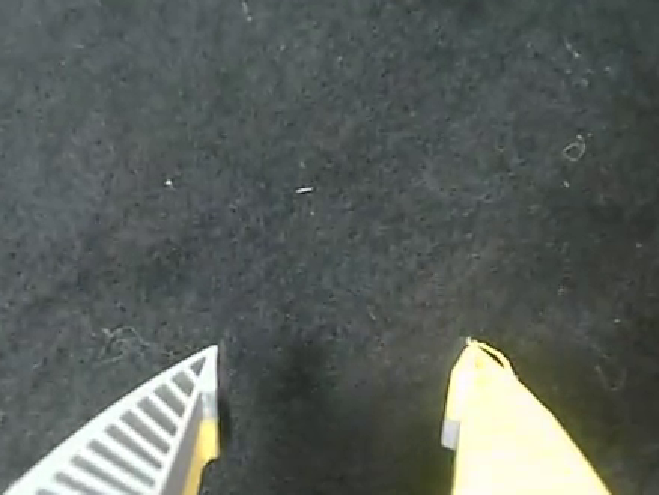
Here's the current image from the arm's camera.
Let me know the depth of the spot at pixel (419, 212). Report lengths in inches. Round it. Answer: 6
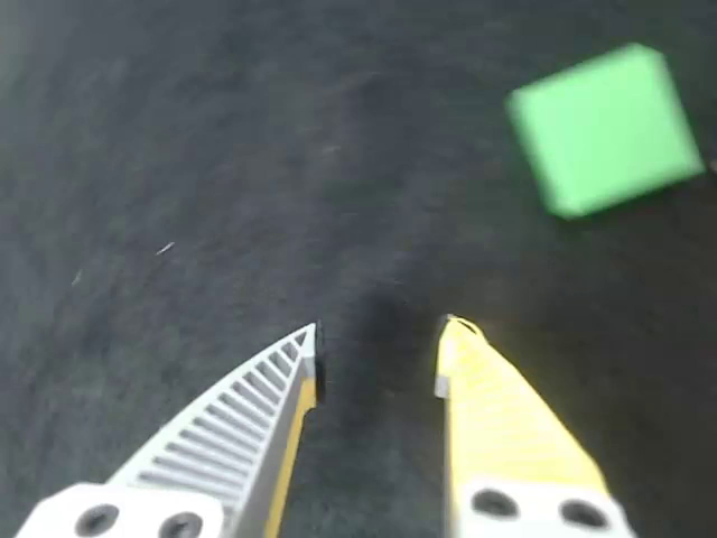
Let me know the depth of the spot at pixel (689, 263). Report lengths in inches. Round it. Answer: 6
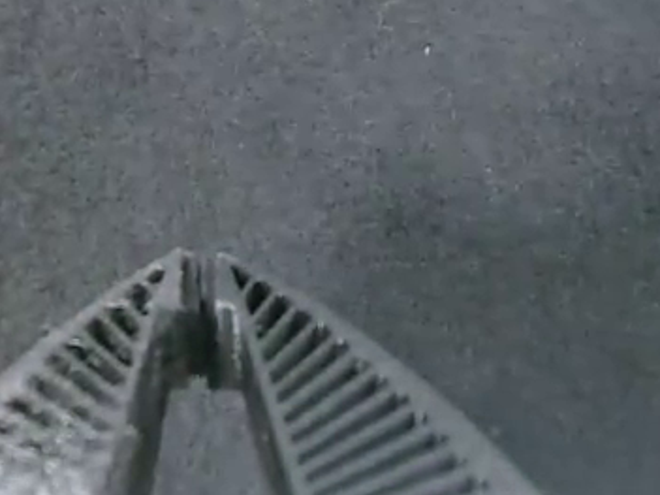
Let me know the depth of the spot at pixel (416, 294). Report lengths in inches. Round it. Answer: 7
